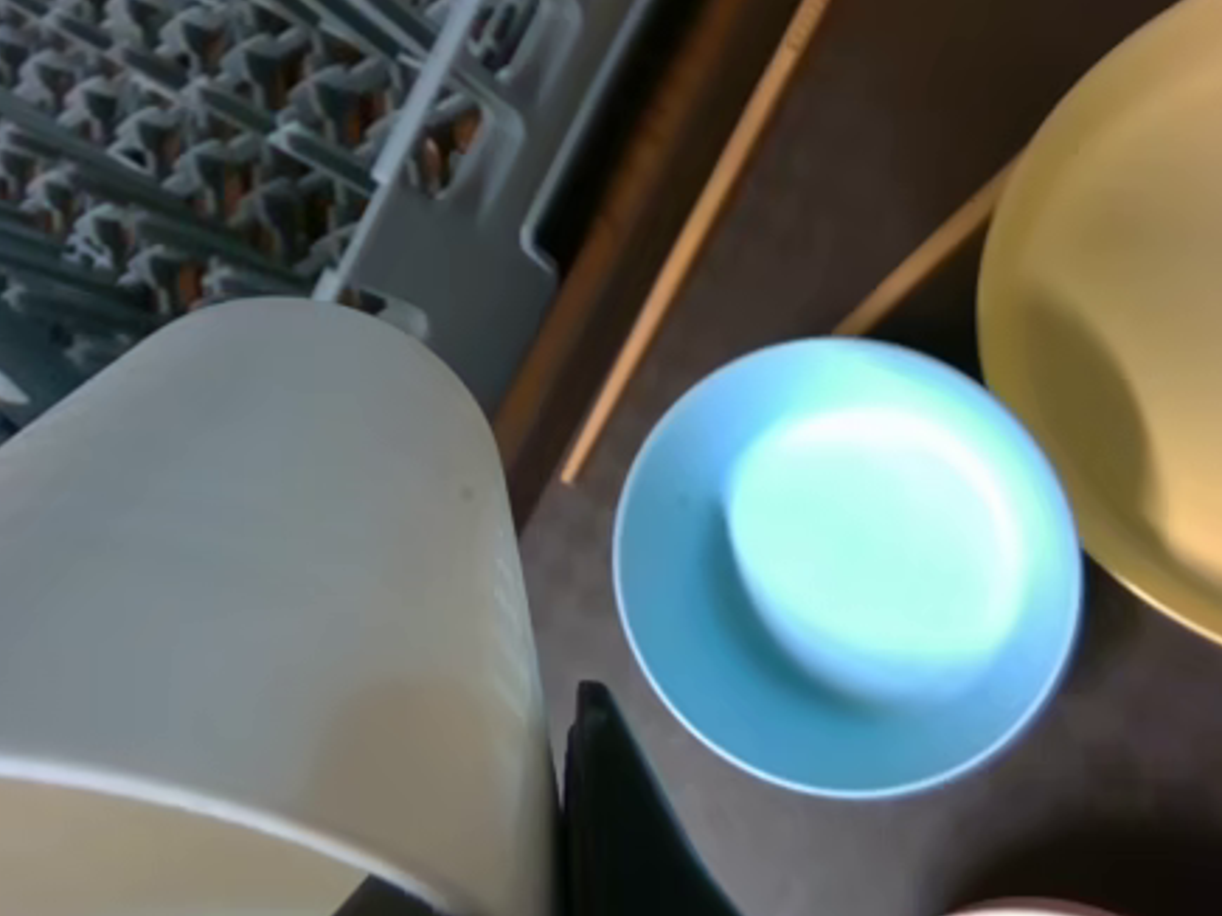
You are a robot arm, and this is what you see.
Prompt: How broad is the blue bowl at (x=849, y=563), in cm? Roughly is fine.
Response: That'd be about 12 centimeters.

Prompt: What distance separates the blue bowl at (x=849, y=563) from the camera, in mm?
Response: Close to 277 millimeters.

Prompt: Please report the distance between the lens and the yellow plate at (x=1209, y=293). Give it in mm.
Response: About 242 millimeters from the camera.

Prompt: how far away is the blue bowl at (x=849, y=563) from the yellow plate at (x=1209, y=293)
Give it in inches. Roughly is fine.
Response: approx 5 inches

